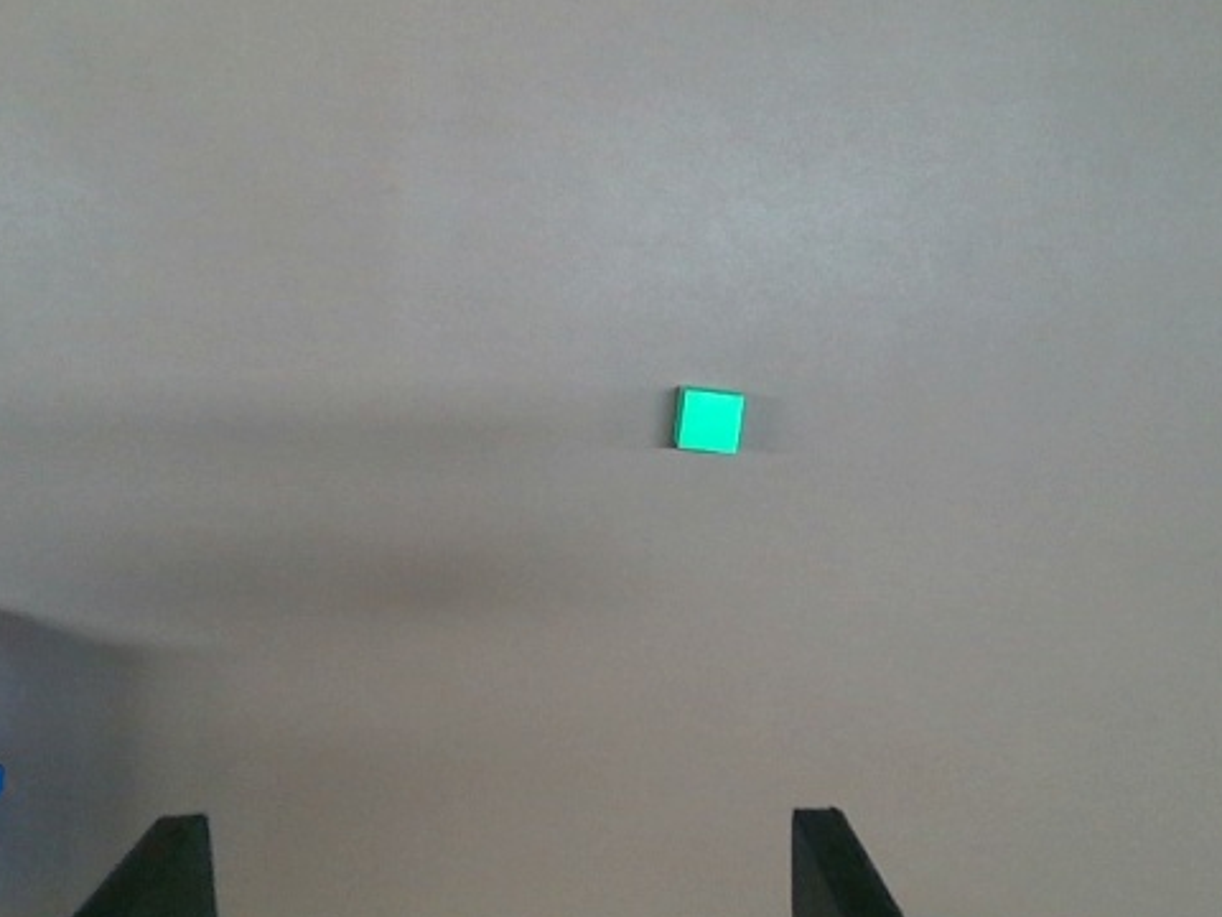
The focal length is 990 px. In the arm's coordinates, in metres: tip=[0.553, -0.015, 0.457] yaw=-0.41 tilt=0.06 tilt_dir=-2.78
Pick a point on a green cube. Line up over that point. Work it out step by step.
Green cube: pixel (706, 413)
Spot straight below the gripper: (574, 448)
Offset right in the picture ≈ 0.080 m
Offset up in the picture ≈ 0.025 m
Picture right, in the arm's axes = (cos(yaw), sin(yaw)) = (cos(-0.41), sin(-0.41)) = (0.917, -0.399)
Picture up, in the arm's axes = (-sin(yaw), cos(yaw)) = (0.399, 0.917)
Move = offset right × picture right + offset up × picture up = 0.080 × (0.917, -0.399) + 0.025 × (0.399, 0.917) = (0.083, -0.009) m
Goal = tip + move = (0.553, -0.015) + (0.083, -0.009) = (0.636, -0.024) m
Distance to move = √(0.083² + (-0.009)²) = 0.083 m
Lined up before moving (within 0.02 m)? 0.083 ≥ 0.02, so no
